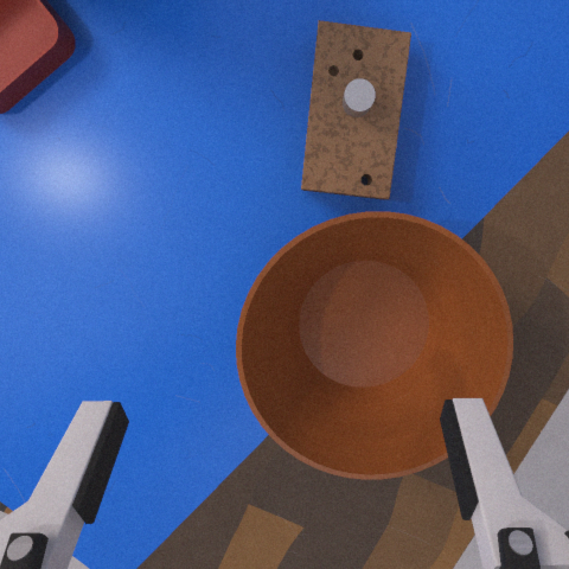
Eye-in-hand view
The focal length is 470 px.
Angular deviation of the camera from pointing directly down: 10°
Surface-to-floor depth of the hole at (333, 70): 0.6 centimeters
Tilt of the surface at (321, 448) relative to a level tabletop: 66°
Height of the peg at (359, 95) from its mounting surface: 1.7 centimeters
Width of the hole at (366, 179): 0.6 centimeters
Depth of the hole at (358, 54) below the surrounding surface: 0.9 centimeters
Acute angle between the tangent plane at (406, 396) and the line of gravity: 29°
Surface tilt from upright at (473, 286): 25°
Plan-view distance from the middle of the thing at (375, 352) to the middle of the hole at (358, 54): 15.1 centimeters
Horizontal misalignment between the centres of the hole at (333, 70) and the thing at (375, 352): 14.4 centimeters
